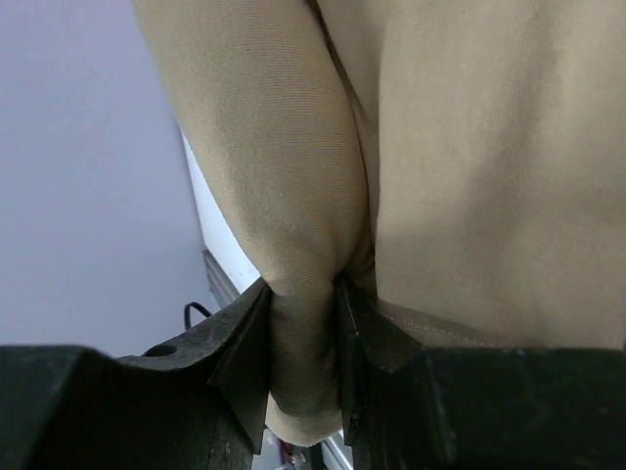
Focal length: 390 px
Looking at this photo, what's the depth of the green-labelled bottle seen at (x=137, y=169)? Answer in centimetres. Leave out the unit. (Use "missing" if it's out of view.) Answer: missing
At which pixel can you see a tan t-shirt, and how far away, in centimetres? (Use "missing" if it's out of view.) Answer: (x=470, y=167), 8.7 centimetres
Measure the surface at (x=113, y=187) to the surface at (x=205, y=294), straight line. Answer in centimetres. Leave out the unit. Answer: 21.9
